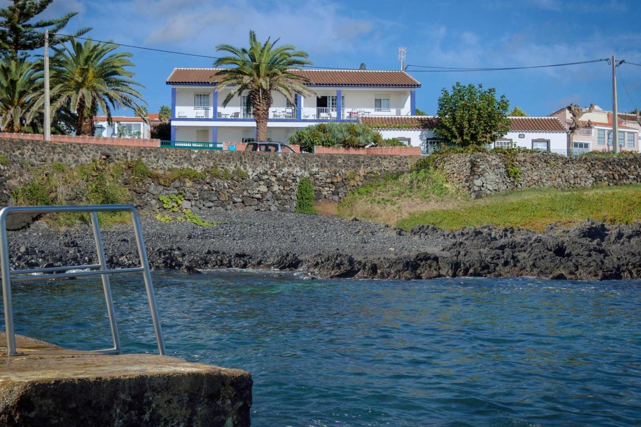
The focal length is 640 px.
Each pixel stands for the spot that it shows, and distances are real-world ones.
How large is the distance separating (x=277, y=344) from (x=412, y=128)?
38407 millimetres

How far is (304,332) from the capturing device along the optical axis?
10507 millimetres

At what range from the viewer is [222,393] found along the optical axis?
482 cm

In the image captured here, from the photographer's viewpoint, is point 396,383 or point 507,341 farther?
point 507,341

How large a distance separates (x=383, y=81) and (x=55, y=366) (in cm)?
4957

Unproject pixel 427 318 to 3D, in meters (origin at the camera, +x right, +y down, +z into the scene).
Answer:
(2.01, 1.97, 12.09)

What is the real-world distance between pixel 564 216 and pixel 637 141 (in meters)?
44.7

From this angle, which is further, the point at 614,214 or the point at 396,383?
the point at 614,214

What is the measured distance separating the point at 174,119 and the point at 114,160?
23.9m

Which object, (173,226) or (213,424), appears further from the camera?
(173,226)

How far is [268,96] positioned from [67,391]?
3746cm

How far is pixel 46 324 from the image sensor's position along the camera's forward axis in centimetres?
1066

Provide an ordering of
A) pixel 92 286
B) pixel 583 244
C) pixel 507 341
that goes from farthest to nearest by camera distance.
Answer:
pixel 583 244 → pixel 92 286 → pixel 507 341

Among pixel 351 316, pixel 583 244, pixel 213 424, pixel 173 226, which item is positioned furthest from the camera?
pixel 173 226

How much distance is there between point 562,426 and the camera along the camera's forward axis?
6205 mm

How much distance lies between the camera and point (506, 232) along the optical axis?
934 inches

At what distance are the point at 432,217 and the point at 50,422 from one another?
25.4m

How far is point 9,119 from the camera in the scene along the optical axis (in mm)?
35088

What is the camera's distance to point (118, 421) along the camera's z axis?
4.22 m

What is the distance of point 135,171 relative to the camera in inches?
1102

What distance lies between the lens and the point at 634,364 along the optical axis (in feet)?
28.5

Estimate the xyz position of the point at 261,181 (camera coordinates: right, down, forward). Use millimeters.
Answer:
(-2884, -1587, 31266)

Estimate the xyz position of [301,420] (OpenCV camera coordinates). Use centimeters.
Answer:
(-18, 198, 609)
